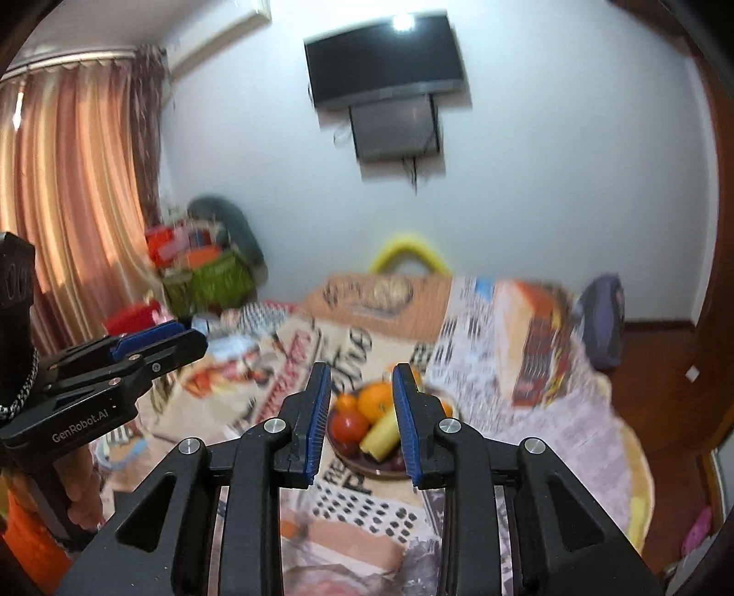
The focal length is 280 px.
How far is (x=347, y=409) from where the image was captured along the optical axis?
37.2cm

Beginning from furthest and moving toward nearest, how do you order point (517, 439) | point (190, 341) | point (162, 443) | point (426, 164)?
point (426, 164), point (162, 443), point (517, 439), point (190, 341)

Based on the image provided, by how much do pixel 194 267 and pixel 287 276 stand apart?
58.2cm

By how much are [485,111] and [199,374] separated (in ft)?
4.733

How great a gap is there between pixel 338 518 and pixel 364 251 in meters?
1.346

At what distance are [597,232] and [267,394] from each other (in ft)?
5.149

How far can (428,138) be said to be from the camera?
3.514ft

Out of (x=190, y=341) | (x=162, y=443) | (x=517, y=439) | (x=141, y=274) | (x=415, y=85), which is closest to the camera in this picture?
(x=190, y=341)

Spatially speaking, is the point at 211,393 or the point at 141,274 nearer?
the point at 211,393

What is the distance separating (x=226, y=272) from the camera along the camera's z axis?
1.546 m

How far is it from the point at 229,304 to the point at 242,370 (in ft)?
3.987

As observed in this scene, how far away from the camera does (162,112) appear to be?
142.2cm

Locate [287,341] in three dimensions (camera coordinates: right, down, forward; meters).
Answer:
(-0.149, 0.079, 0.581)

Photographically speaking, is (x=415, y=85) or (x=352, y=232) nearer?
(x=415, y=85)

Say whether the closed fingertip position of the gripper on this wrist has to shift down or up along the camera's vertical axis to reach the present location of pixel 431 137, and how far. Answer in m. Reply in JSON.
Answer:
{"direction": "up", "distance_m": 0.769}

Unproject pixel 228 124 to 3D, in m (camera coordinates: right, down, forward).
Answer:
(-0.807, -1.111, 1.358)

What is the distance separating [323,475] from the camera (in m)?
0.322

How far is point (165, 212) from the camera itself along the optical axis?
164.2cm

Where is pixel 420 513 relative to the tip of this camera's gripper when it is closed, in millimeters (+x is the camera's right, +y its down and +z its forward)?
(70, 203, 123)

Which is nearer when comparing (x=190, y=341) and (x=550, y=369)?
(x=190, y=341)

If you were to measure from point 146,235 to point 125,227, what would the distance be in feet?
0.655

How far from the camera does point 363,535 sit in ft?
0.772

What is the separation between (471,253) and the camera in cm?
132.0

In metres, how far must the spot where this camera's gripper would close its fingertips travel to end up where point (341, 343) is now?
0.468

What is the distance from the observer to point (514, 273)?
1288 mm

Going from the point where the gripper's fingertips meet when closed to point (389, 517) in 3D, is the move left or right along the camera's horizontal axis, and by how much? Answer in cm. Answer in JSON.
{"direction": "right", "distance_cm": 3.3}

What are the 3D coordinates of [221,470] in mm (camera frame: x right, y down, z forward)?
(-38, 46, 61)
